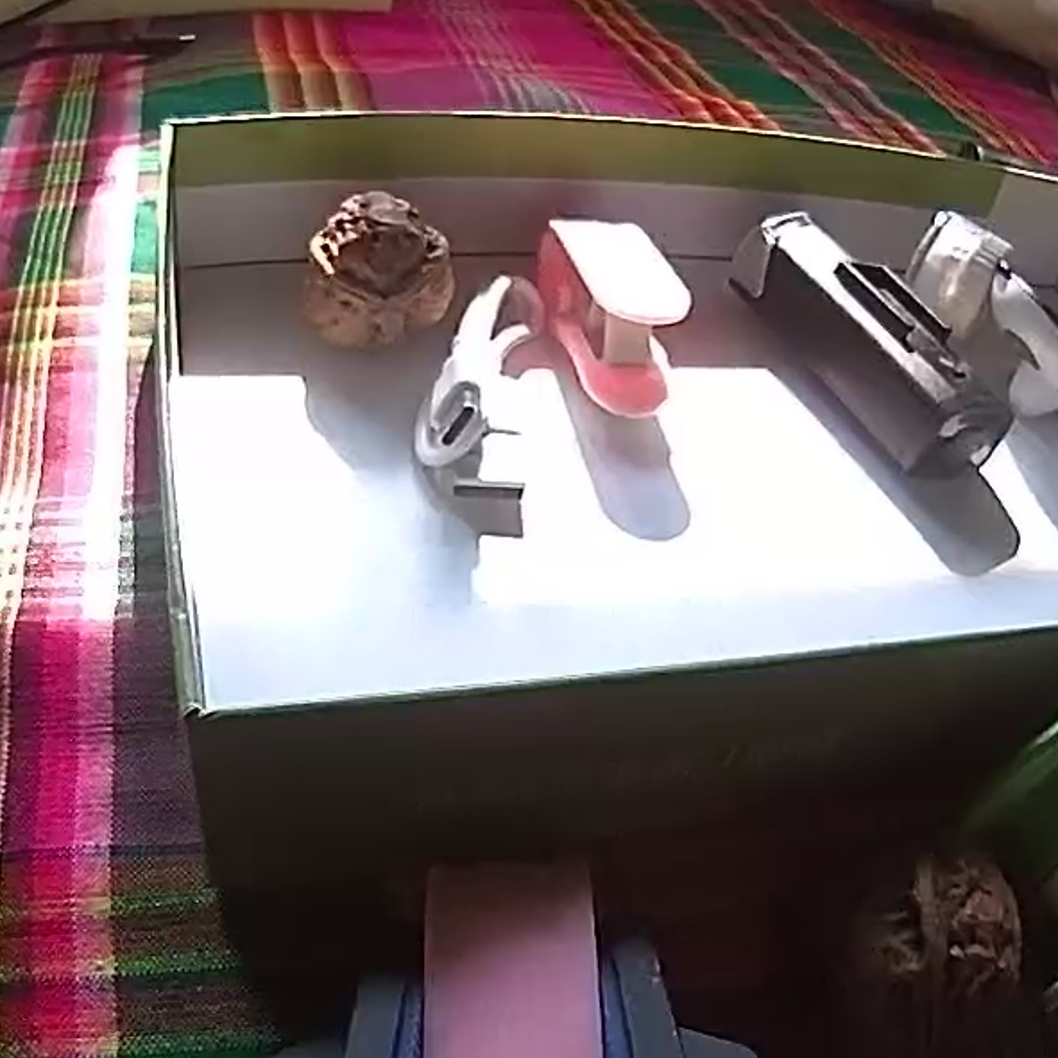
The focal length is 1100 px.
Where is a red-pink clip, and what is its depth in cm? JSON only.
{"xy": [616, 315], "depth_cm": 18.4}
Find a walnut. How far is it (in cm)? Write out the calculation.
Location: (375, 271)
Edge pixels: (308, 270), (453, 270)
Size in the image = 453 - 308 = 145 px
Physical size ≈ 2.6 cm
Depth = focal length × physical size / size in the image = 1100 × 2.6 / 145 = 19.7 cm
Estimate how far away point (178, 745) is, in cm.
14.6
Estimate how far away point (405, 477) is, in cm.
18.3
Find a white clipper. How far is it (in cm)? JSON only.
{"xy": [473, 405], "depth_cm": 17.7}
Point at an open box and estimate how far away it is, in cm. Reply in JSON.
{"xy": [509, 763], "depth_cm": 12.3}
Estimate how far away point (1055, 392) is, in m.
0.221
